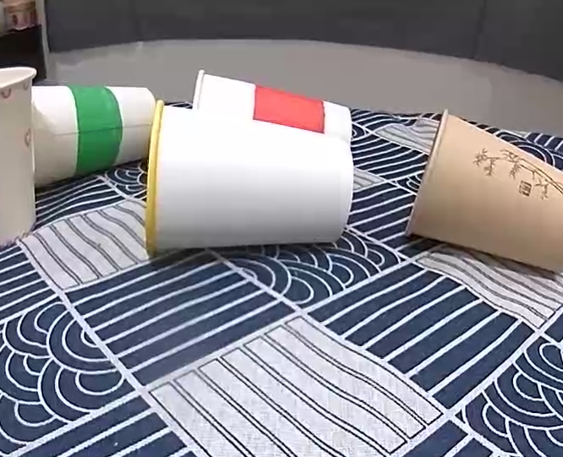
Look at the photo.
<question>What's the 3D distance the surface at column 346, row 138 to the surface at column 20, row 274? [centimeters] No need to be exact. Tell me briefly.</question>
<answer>Around 19 cm.</answer>
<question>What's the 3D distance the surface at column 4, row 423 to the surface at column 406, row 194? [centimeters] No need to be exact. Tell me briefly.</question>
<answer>Around 26 cm.</answer>
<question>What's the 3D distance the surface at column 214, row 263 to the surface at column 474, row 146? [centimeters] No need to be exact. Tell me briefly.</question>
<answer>Around 14 cm.</answer>
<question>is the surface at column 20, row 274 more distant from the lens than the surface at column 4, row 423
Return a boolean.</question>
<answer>true</answer>
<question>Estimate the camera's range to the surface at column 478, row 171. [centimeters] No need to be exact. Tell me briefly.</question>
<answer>23 cm, roughly.</answer>
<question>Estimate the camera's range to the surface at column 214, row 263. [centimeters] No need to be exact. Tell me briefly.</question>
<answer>The depth is 24 cm.</answer>
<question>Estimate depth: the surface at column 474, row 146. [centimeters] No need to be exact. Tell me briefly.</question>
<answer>It's about 24 cm away.</answer>
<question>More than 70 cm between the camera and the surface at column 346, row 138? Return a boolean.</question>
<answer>false</answer>
